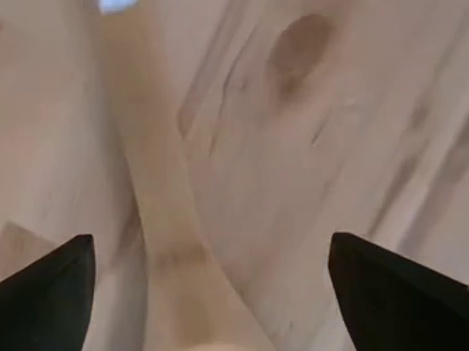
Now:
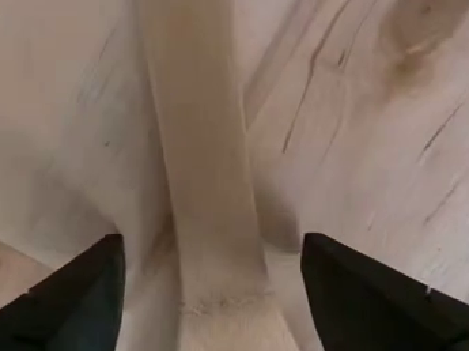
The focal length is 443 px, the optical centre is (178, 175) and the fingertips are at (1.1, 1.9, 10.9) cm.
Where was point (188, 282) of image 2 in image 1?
[150, 248]
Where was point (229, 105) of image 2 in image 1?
[169, 122]
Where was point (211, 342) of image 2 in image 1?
[169, 288]
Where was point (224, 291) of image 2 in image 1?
[176, 251]
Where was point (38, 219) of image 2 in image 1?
[48, 211]
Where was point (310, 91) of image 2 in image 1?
[225, 107]
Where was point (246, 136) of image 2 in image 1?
[184, 143]
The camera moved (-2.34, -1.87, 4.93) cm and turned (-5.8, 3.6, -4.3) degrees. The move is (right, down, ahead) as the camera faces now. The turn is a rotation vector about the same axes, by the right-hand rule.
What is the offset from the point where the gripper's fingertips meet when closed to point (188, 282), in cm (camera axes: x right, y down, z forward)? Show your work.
Same point in image 1: (150, 248)
Lens distortion: small
With the camera's turn undone = (150, 248) rotated by (5.8, -3.6, 4.3) degrees = (119, 200)
Shift in y = 200 − 282 = -82 px
Pixels from centre = 200 − 175 = 25 px
Depth = (focal length × move down − pixels from centre × move ahead) ÷ shift = (443 × (-1.87) − 25 × 4.93) ÷ (-82) = (-828.41 − 123.25) ÷ (-82) = -951.66 ÷ (-82) = 11.6 cm
Right of the camera = (x − centre x) × depth ÷ focal length = (188 − 178) × 11.6 ÷ 443 = 0.3 cm
Down from the camera = (y − centre y) × depth ÷ focal length = (282 − 175) × 11.6 ÷ 443 = 2.8 cm
From the fingertips = (right, down, depth) − fingertips = (0.3, 2.8, 11.6) − (1.1, 1.9, 10.9) = (-0.8, 0.9, 0.7) cm
Between the fingers? maybe
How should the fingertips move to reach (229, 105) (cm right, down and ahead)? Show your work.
Same point in image 1: (169, 122)
Lens distortion: small
With the camera's turn undone = (169, 122) rotated by (5.8, -3.6, 4.3) degrees = (146, 74)
Shift in x = 146 − 229 = -83 px
Pixels from centre = 146 − 178 = -32 px
Depth = (focal length × move right − pixels from centre × move ahead) ÷ shift = (443 × (-2.34) − (-32) × 4.93) ÷ (-83) = (-1036.62 − (-157.76)) ÷ (-83) = -878.86 ÷ (-83) = 10.6 cm
Right of the camera = (x − centre x) × depth ÷ focal length = (229 − 178) × 10.6 ÷ 443 = 1.2 cm
Down from the camera = (y − centre y) × depth ÷ focal length = (105 − 175) × 10.6 ÷ 443 = -1.7 cm
From the fingertips = (right, down, depth) − fingertips = (1.2, -1.7, 10.6) − (1.1, 1.9, 10.9) = (0.1, -3.6, -0.3) cm
Between the fingers? no
